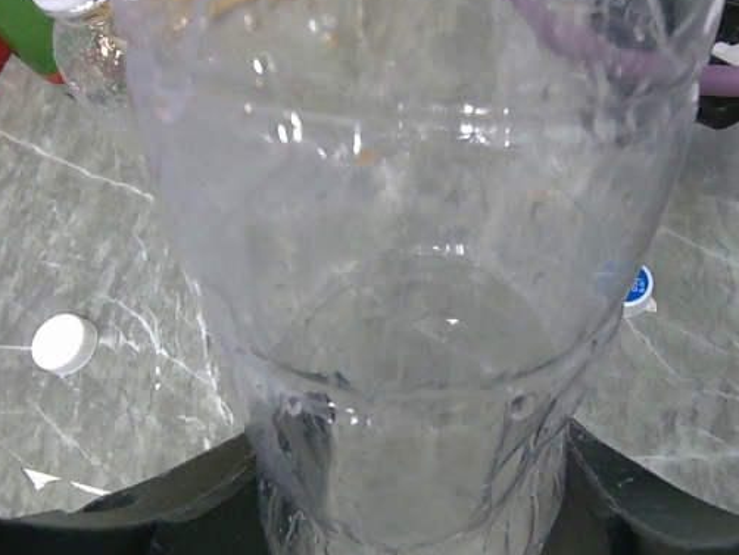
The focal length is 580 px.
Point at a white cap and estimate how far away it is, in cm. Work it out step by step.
Location: (65, 339)
Opposite edges: (50, 371), (77, 317)
Size in the image = √((77 - 50)² + (371 - 317)²) = 60 px
Physical size ≈ 3.8 cm
Depth = focal length · physical size / size in the image = 580 · 3.8 / 60 = 36.7 cm
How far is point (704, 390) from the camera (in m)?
0.30
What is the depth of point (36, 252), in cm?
42.2
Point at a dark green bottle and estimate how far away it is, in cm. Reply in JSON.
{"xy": [12, 15], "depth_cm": 39.4}
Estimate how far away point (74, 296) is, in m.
0.40
